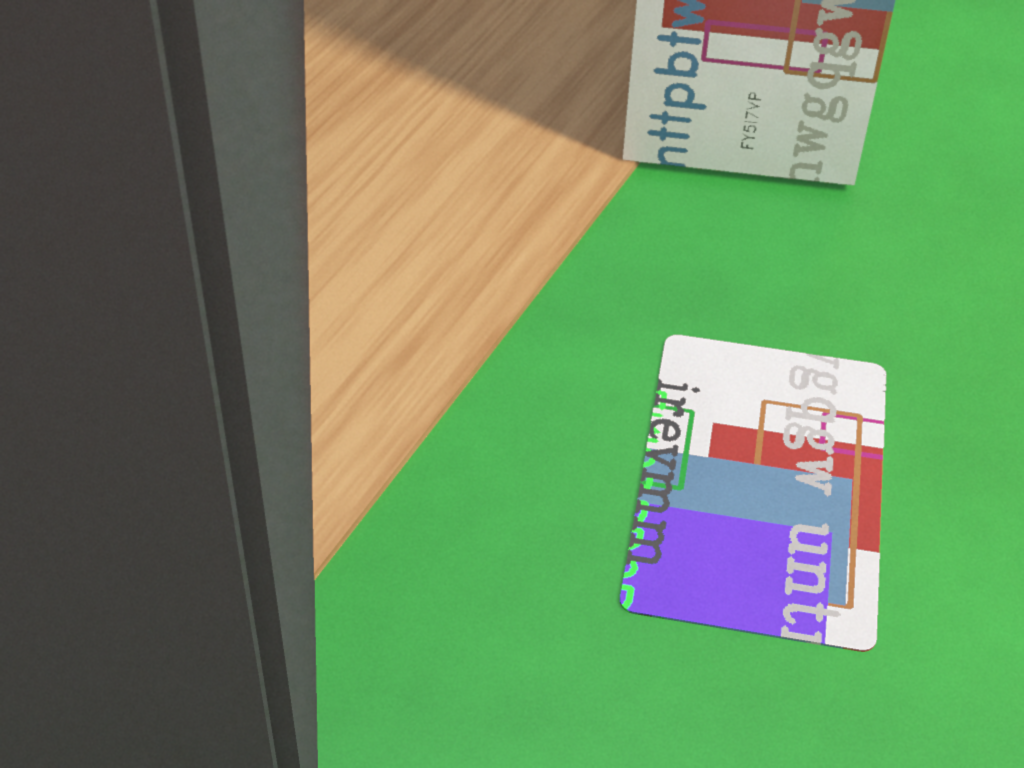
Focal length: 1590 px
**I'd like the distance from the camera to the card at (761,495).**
The camera is 35.9 cm from the card at (761,495).

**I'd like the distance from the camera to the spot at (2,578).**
The camera is 20.4 cm from the spot at (2,578).

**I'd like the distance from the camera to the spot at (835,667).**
The camera is 32.8 cm from the spot at (835,667).

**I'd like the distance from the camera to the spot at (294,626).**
The camera is 25.8 cm from the spot at (294,626).

